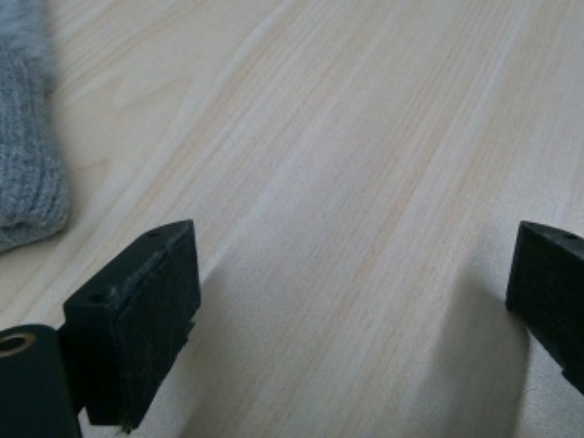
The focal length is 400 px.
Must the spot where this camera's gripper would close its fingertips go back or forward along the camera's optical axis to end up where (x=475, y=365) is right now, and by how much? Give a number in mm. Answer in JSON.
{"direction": "back", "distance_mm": 18}

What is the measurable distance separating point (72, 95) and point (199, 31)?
53 mm

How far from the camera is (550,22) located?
0.497 feet

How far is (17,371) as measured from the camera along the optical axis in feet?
0.181

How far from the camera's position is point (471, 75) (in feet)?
0.457

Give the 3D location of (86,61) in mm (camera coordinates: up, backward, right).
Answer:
(59, -151, -76)

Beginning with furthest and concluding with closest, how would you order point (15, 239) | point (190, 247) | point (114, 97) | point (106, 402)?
point (114, 97), point (15, 239), point (190, 247), point (106, 402)

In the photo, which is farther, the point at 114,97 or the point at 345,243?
the point at 114,97

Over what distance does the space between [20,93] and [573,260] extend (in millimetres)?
146

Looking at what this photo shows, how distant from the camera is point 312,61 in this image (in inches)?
5.74

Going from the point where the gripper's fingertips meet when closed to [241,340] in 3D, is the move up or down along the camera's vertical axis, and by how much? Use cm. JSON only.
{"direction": "down", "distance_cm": 2.4}

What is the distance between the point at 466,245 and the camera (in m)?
0.109

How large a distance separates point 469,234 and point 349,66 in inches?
2.97

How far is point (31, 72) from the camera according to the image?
12.9 cm

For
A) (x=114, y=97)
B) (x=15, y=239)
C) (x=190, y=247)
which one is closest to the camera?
(x=190, y=247)

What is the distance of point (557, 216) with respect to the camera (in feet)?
0.366

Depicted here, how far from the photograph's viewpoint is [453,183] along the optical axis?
11.9cm

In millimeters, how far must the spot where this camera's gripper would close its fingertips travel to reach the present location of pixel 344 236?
4

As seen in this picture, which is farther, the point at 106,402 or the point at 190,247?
the point at 190,247

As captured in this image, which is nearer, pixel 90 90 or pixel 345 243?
pixel 345 243

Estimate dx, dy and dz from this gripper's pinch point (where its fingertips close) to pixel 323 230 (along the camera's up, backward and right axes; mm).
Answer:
(3, -2, -9)

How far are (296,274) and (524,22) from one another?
139mm

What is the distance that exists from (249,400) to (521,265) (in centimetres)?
6.9

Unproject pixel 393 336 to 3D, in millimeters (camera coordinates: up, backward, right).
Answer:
(-30, -98, 26)

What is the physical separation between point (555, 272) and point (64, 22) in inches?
7.42

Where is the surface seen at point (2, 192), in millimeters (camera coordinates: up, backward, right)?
(6, -100, -70)

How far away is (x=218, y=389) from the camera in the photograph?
3.74 inches
